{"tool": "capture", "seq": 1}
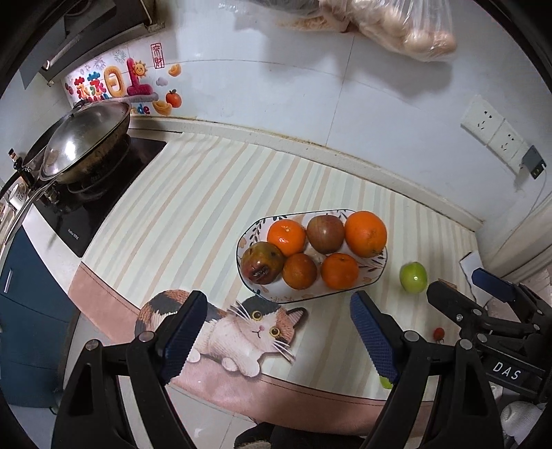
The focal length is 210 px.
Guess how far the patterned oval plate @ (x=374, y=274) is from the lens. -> about 13.9 inches
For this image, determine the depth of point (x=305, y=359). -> about 11.7 inches
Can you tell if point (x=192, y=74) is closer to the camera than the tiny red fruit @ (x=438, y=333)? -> no
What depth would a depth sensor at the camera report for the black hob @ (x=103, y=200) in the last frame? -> about 16.3 inches
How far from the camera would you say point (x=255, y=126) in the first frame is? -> about 19.6 inches
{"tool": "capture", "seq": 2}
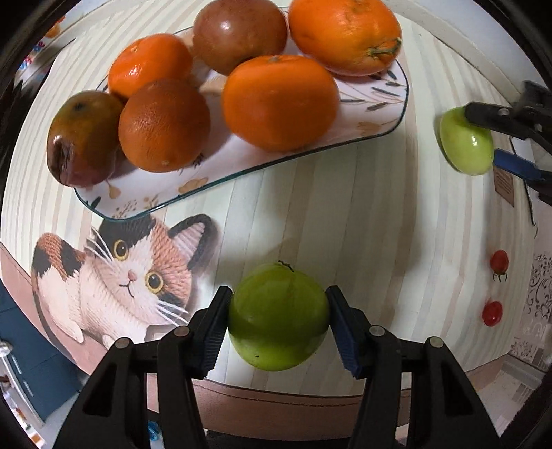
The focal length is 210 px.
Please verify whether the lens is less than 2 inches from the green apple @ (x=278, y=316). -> no
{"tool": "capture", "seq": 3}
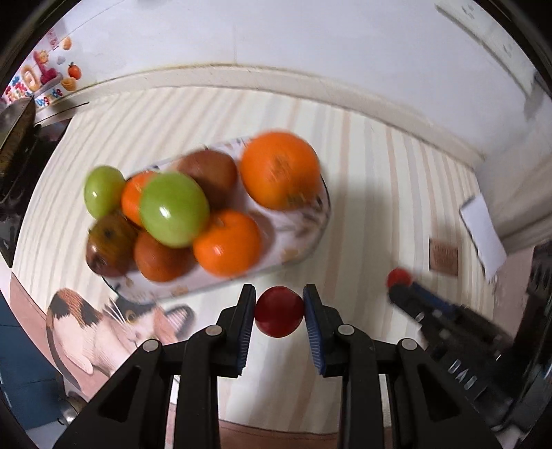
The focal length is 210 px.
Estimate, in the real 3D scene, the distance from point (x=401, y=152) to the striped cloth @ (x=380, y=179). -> about 3.7 inches
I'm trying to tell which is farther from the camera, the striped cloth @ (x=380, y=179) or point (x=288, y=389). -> the striped cloth @ (x=380, y=179)
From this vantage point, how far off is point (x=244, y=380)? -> about 7.5 inches
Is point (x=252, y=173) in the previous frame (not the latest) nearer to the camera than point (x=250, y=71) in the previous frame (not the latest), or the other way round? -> point (x=250, y=71) in the previous frame (not the latest)
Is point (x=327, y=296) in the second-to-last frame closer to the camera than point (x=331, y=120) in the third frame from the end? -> yes
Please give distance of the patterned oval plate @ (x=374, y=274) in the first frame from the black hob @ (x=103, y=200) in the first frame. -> about 25.9 inches
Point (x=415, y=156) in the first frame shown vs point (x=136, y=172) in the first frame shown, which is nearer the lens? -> point (x=415, y=156) in the first frame shown
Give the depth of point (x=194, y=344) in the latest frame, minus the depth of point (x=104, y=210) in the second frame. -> -2.1 inches
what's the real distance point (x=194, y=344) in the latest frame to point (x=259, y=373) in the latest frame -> about 6.9 inches
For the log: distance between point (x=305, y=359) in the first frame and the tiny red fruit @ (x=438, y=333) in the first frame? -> about 11.1 inches
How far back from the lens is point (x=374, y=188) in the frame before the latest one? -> about 5.6 inches
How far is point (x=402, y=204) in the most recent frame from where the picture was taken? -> about 10.8 inches
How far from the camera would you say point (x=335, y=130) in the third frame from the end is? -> about 17.1 inches
